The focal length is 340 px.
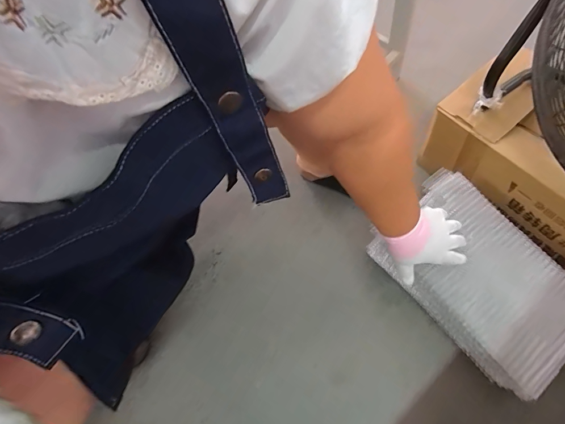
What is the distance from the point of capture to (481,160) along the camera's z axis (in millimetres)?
603

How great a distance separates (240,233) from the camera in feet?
2.518

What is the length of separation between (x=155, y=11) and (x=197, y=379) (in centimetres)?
65.2

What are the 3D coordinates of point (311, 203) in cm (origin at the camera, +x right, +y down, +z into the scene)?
(6.7, -1.9, 76.8)

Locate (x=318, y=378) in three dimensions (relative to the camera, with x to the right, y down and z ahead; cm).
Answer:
(6.9, 31.3, 64.0)

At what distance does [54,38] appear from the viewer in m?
0.139

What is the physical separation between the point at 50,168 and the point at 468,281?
55.5 cm

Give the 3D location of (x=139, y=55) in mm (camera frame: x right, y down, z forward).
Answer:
(-63, -69, 159)

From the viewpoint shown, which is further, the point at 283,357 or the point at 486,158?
the point at 283,357

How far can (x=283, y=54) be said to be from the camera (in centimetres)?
18.6

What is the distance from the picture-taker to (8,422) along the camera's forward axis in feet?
0.768

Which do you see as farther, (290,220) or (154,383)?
(290,220)

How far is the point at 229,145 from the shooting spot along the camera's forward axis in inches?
8.63

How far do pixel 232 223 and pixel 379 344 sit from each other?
39.2 centimetres

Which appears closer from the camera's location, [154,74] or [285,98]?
[154,74]

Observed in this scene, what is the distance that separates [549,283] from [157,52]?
2.012 ft

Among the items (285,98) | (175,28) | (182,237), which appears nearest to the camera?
(175,28)

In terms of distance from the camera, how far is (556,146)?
1.377ft

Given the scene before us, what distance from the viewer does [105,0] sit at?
139 millimetres

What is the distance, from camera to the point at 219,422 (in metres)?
0.610

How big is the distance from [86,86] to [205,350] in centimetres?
62.0

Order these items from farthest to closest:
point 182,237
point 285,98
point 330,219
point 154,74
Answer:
point 330,219, point 182,237, point 285,98, point 154,74

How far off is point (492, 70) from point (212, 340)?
0.714 metres
